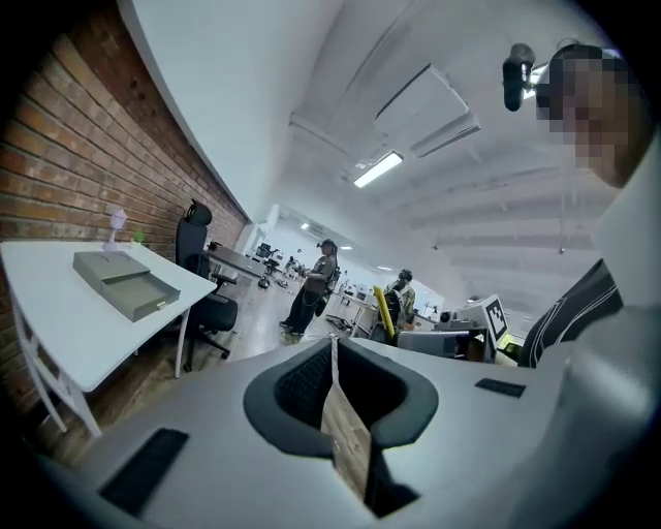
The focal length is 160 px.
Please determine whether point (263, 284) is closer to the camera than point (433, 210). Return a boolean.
false
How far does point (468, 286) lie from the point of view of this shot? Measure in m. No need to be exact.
4.6 m
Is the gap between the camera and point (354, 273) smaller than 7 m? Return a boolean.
true
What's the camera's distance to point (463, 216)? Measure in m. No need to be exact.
2.8 m
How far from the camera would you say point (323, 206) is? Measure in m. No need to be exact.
3.5 m
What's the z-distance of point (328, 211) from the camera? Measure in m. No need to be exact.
3.6 m
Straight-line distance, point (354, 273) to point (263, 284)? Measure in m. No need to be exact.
2.6 m
